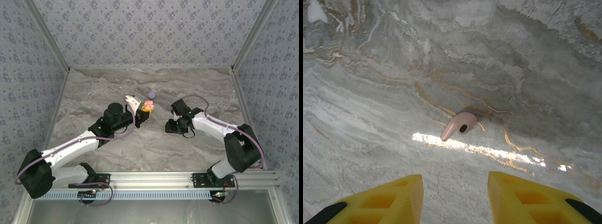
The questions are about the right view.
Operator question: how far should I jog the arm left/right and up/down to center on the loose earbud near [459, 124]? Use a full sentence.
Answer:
To line the gripper up with the loose earbud near [459, 124], it should move 0.3 cm right and 1.4 cm up.
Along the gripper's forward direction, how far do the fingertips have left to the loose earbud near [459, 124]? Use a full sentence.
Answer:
Projected onto the approach axis, the distance from the fingertips to the loose earbud near [459, 124] comes to 3.3 cm.
